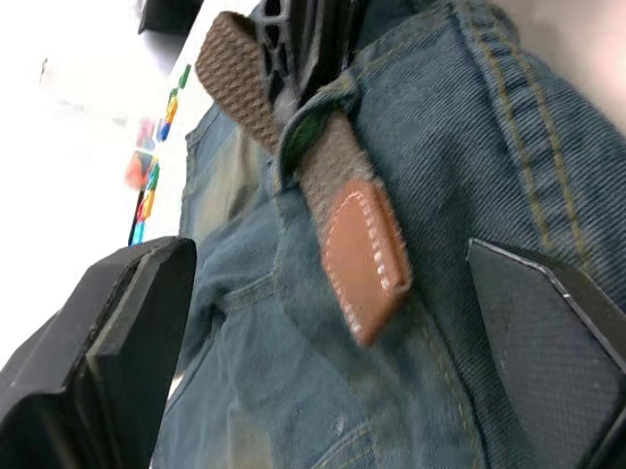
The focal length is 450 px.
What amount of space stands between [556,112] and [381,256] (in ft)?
0.169

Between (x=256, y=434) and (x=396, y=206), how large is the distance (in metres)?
0.144

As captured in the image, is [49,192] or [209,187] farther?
[49,192]

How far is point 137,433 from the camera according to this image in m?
0.064

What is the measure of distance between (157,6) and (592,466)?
1000 mm

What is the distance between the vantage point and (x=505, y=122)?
10.6cm

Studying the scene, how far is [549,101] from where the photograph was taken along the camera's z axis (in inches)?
3.99

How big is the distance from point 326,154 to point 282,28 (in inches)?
1.78

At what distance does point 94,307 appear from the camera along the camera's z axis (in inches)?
2.49

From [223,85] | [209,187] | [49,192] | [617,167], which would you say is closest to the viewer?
[617,167]

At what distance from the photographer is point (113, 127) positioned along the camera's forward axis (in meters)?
0.786

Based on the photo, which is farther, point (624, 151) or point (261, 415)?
point (261, 415)

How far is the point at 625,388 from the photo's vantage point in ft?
0.188

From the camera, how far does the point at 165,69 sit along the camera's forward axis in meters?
0.874

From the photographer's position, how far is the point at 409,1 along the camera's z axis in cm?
15.1

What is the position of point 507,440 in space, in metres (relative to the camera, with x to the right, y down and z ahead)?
(0.042, 0.045, 0.096)

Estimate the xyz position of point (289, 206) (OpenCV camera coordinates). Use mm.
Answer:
(-9, -10, 167)

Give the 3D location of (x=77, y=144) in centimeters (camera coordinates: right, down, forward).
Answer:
(-40.3, -15.4, 74.3)

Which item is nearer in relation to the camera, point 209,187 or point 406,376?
point 406,376

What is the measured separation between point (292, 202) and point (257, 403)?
10.6cm

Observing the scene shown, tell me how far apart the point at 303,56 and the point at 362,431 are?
0.416 feet

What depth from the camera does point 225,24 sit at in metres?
0.194

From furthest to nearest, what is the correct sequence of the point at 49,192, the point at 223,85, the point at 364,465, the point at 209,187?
the point at 49,192
the point at 209,187
the point at 223,85
the point at 364,465
